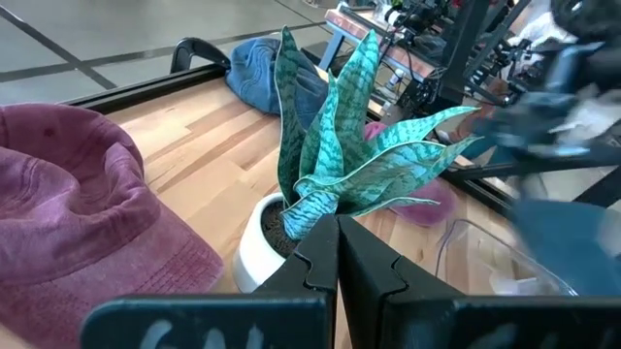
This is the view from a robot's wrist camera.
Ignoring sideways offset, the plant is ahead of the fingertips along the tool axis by 9.6 cm.
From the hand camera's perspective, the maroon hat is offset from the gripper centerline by 7.2 cm down.
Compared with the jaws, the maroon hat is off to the left.
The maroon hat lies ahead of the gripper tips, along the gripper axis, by 10.5 cm.
